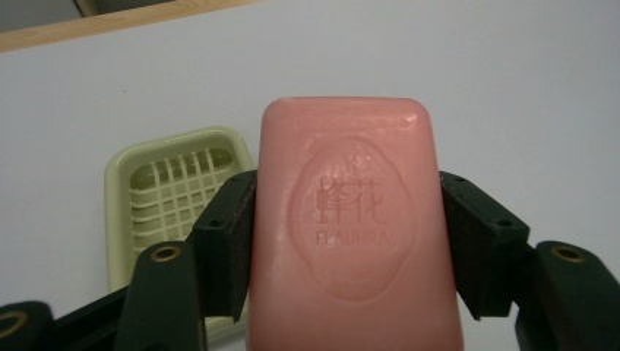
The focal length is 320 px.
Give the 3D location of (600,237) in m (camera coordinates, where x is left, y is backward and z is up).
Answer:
(-0.200, -0.217, -0.043)

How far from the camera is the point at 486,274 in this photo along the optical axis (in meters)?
0.070

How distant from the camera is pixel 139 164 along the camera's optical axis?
0.201m

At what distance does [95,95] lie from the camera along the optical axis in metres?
0.262

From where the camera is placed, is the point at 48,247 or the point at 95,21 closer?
the point at 48,247

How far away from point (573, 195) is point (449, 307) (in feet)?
0.755

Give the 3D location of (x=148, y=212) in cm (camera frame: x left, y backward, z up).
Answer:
(9.8, -19.2, -2.2)

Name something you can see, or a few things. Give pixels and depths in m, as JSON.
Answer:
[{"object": "pink soap bar", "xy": [351, 220], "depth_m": 0.079}, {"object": "pale green soap dish", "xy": [176, 190], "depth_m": 0.202}]

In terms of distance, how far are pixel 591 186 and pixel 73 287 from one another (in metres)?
0.361

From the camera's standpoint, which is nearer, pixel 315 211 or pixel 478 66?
pixel 315 211

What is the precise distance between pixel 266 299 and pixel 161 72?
0.884ft

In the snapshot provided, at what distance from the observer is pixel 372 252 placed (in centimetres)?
7.6

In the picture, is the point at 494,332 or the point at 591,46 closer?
the point at 494,332

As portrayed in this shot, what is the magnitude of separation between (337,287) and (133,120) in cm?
23.9

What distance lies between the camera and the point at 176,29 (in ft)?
1.030

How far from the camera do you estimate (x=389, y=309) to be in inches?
2.84

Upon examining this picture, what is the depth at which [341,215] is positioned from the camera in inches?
3.12

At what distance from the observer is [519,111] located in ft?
0.914
